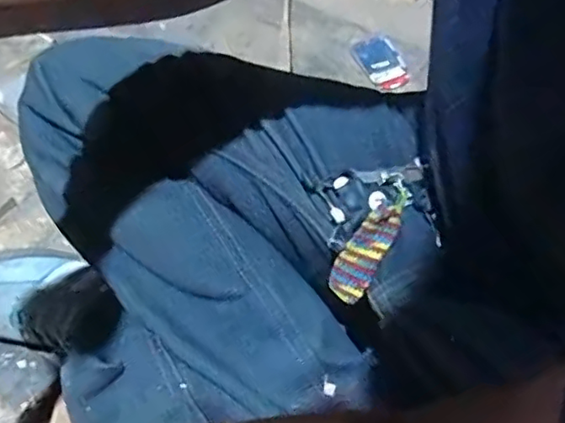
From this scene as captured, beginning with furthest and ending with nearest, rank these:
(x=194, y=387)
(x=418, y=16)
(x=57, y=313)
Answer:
(x=418, y=16), (x=57, y=313), (x=194, y=387)

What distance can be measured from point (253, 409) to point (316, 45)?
60.4 centimetres

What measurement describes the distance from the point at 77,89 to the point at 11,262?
0.188 metres

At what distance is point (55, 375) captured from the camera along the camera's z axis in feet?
1.921

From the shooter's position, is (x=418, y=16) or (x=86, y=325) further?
(x=418, y=16)

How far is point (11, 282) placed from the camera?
52.9 cm

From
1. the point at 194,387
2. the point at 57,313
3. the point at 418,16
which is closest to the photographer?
the point at 194,387

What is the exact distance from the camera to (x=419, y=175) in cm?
45.5

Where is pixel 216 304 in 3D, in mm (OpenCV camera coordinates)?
(-49, 70, 452)

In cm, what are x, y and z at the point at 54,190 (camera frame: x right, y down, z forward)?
(-17.8, -1.6, 47.4)

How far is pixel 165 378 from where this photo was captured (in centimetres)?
45.5

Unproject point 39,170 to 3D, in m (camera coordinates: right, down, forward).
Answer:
(-0.191, -0.032, 0.479)

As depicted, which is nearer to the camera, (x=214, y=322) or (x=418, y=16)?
(x=214, y=322)

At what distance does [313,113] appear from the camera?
19.63 inches

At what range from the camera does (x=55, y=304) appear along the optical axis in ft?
1.745

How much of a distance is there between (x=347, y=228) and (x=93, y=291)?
24.1cm

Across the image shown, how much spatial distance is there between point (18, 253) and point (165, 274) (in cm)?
18.4

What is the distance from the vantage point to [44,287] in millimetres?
531

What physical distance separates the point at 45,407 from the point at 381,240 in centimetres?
35.9

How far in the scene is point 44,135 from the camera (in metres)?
0.468

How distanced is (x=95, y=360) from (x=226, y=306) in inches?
4.57

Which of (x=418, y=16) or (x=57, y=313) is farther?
(x=418, y=16)

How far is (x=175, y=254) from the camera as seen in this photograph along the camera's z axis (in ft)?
1.494
